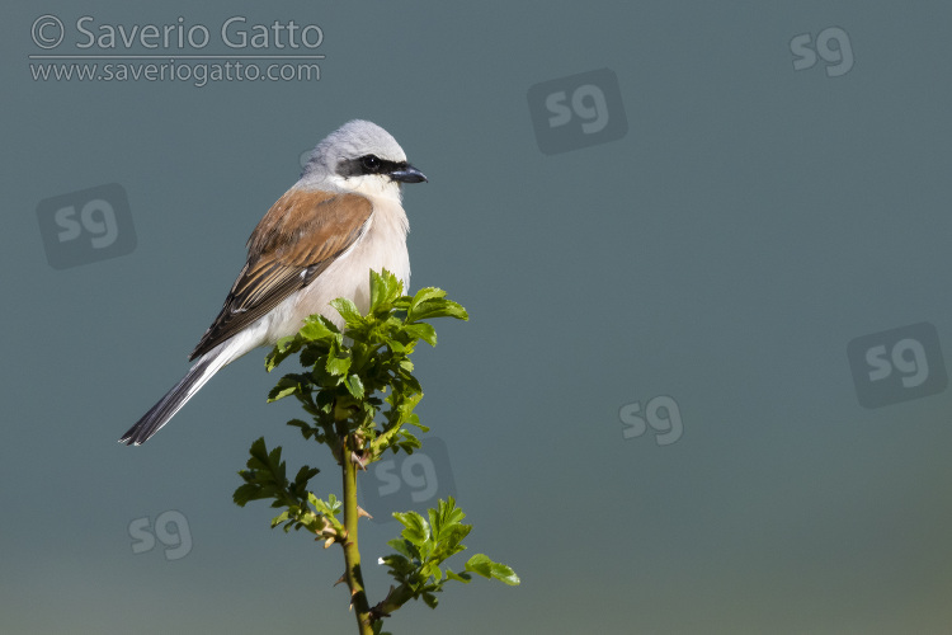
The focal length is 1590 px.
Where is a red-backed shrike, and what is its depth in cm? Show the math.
Position in the image: (307, 255)
Endpoints: (140, 443), (401, 149)
Span in the image = √((401 - 140)² + (443 - 149)²) = 393 px
True span ≈ 15.4 cm
Distance from the camera = focal length · true span / span in the image = 1590 · 15.4 / 393 = 62.3 cm
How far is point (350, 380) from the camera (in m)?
0.389
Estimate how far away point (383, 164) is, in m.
0.645
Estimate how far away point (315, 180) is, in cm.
66.2
